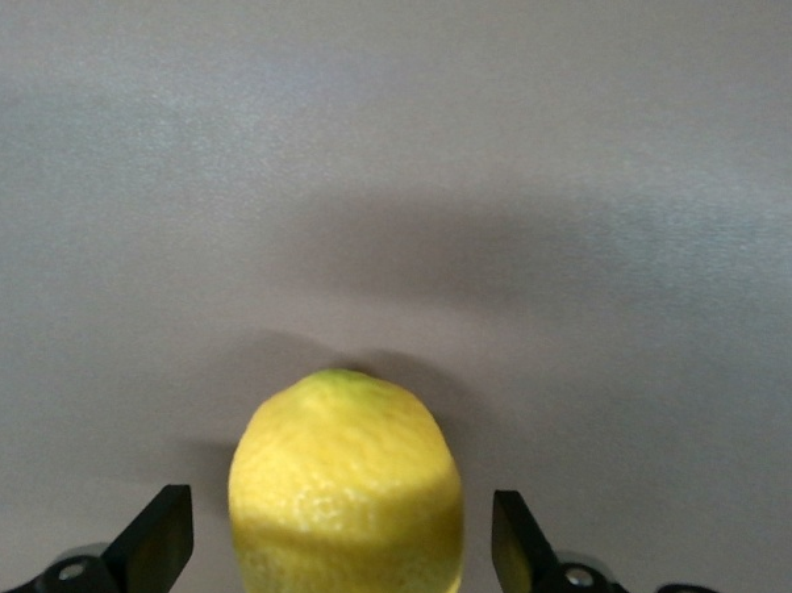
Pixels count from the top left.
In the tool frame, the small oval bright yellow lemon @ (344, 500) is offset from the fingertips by 0.1in right, 1.1in up and 2.0in back.
